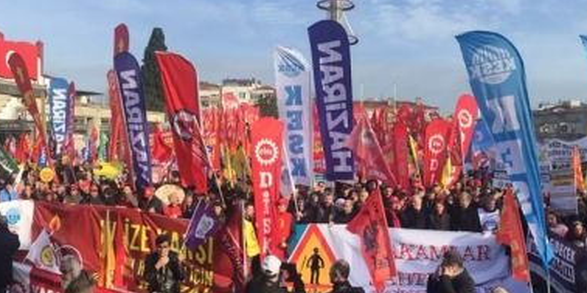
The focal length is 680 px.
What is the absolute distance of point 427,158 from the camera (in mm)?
18729

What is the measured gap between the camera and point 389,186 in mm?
15377

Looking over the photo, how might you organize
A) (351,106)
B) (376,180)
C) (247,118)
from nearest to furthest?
1. (351,106)
2. (376,180)
3. (247,118)

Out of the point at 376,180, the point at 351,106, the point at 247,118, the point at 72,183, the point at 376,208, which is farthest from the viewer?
the point at 247,118

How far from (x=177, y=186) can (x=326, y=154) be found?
4287 mm

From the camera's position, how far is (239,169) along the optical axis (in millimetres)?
22798

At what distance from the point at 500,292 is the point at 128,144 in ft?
28.7

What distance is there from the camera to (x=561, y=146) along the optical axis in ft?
52.3

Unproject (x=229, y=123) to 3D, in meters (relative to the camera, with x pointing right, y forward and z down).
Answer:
(-2.62, 28.36, -0.97)

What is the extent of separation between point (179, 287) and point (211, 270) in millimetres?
661

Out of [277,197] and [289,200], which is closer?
[277,197]

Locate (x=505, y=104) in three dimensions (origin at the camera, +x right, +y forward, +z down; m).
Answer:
(2.30, 7.22, -0.46)

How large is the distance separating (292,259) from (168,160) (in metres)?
11.8

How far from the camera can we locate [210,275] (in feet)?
31.3

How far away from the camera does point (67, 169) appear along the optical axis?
20.3 meters

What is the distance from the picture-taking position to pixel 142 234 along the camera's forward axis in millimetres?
10301

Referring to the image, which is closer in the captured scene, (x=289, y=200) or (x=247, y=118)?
(x=289, y=200)

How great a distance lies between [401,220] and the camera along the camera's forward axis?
1222 centimetres

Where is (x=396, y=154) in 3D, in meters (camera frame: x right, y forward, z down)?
(2.90, 18.89, 0.22)

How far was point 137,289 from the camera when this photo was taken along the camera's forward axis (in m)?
10.2

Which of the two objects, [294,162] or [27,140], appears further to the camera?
[27,140]

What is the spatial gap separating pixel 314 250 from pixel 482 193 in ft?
24.2

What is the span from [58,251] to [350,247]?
15.9 ft
